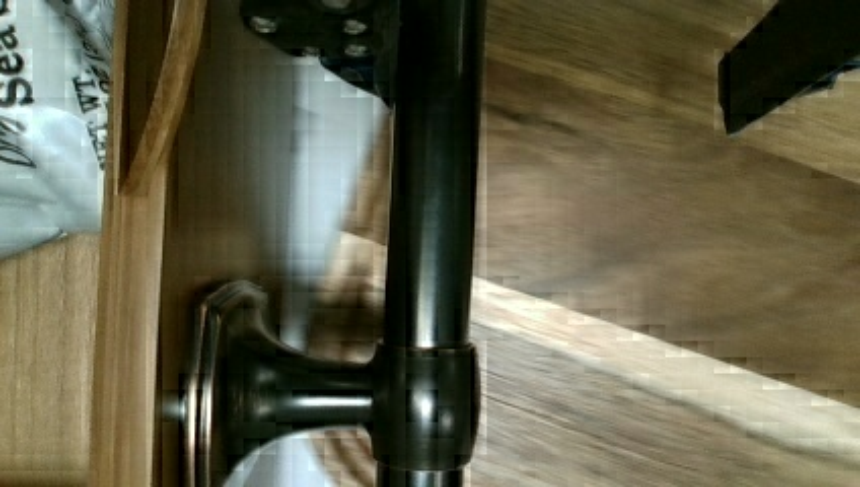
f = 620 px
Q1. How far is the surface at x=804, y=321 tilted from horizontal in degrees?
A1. Around 0°.

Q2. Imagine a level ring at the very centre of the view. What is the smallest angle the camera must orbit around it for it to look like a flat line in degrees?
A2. Around 90°.

